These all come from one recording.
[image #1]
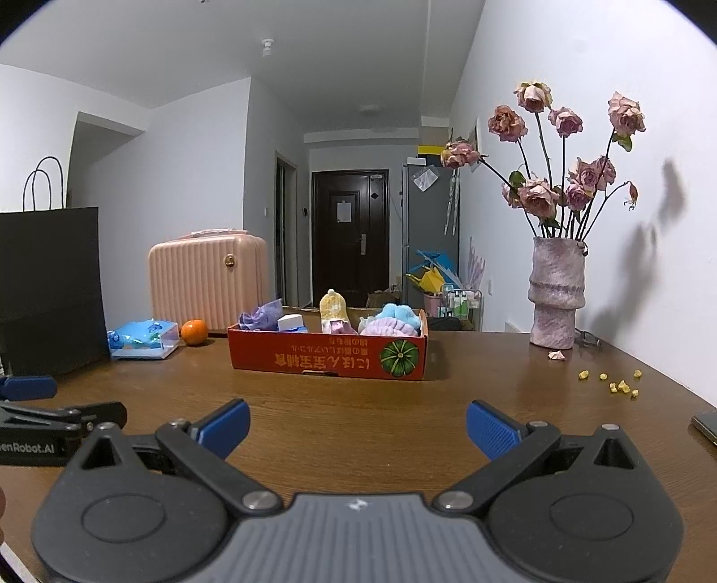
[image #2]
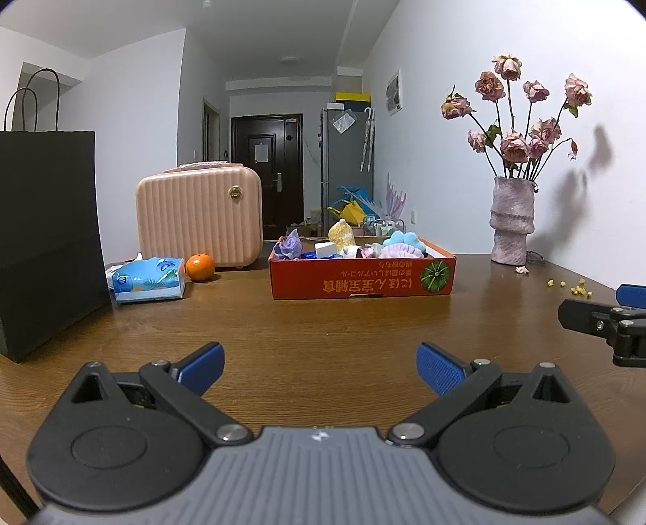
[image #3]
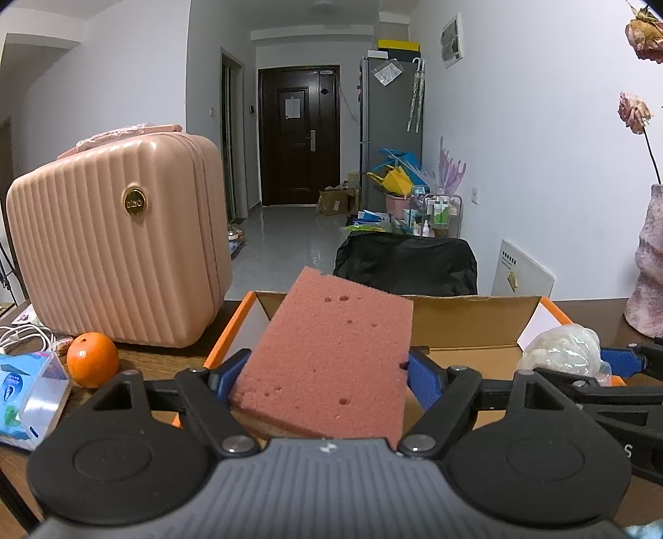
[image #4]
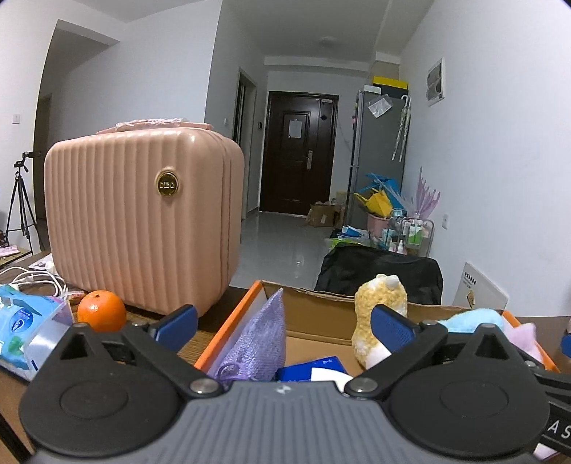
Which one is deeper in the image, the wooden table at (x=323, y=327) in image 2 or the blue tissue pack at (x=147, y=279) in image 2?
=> The blue tissue pack is further.
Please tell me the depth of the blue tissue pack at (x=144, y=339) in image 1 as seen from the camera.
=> It's about 57.2cm away.
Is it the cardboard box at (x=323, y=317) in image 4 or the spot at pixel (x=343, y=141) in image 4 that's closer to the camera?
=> Closer: the cardboard box at (x=323, y=317) in image 4
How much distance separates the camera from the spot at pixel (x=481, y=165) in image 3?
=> Estimated at 146.0cm.
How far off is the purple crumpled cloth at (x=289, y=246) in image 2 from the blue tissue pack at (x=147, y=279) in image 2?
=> 26.9cm or so.
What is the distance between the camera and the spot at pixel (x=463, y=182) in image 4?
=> It's about 132.4cm away.
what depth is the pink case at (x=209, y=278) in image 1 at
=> 72.5cm, roughly.
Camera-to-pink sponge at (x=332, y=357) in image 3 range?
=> Somewhere near 13.4cm.
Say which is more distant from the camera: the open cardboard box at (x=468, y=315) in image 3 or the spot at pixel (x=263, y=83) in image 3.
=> the spot at pixel (x=263, y=83) in image 3
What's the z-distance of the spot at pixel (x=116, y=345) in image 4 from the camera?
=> 7.7cm or so.
